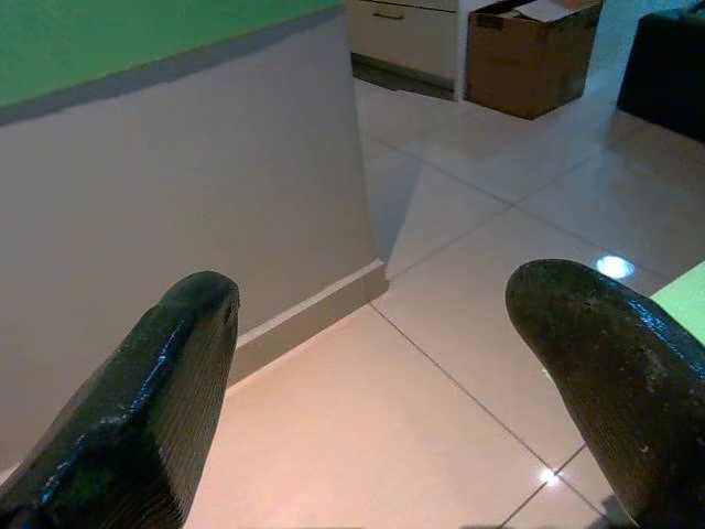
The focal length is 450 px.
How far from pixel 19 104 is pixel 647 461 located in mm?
658

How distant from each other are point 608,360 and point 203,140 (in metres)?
0.66

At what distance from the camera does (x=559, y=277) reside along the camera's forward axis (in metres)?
0.09

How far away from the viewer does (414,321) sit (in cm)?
94.8

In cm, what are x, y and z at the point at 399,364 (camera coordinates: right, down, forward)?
(9.1, 21.0, 88.3)

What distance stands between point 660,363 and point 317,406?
0.83 meters

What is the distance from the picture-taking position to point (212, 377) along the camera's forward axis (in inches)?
3.27

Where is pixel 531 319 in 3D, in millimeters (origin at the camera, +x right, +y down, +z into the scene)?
(38, 13, 93)

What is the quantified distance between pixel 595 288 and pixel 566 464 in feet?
2.63

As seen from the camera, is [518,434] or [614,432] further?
[518,434]

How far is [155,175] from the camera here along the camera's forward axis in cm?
63.7

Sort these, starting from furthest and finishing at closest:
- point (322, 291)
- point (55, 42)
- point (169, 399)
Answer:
point (322, 291) > point (55, 42) > point (169, 399)

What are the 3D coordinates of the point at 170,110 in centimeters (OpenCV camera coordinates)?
(-25.1, -20.3, 60.4)

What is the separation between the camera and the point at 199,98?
0.62 m

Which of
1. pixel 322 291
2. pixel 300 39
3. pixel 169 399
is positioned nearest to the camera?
pixel 169 399

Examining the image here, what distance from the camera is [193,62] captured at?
0.59m

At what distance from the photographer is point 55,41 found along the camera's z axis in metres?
0.50

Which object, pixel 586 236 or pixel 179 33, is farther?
pixel 586 236

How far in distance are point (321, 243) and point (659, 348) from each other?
833 millimetres

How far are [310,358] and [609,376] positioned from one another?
2.913 feet

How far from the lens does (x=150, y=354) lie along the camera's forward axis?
0.218ft

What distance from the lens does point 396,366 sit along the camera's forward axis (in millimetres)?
883
